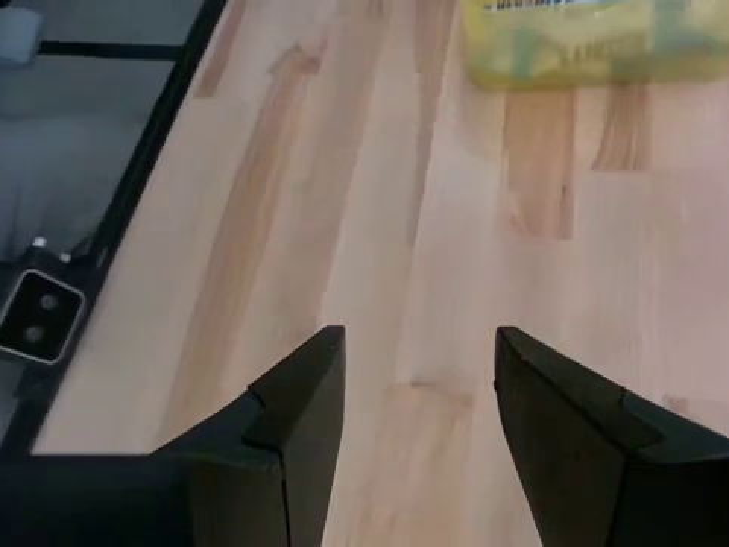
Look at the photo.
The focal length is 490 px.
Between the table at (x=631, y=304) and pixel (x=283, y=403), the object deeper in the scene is the table at (x=631, y=304).
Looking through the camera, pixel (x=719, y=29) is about 26.9 centimeters away.
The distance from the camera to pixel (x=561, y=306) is 25.6 centimeters.
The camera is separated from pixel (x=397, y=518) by 22.8 centimeters.
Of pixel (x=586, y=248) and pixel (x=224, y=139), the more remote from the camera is pixel (x=224, y=139).
